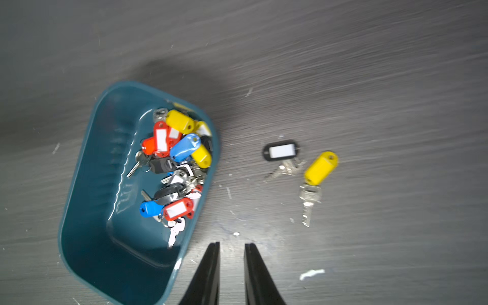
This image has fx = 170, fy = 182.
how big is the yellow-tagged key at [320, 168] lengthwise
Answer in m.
around 0.051 m
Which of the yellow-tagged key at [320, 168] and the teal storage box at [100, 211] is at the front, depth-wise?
the yellow-tagged key
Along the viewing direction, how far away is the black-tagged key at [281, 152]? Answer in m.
around 0.232 m
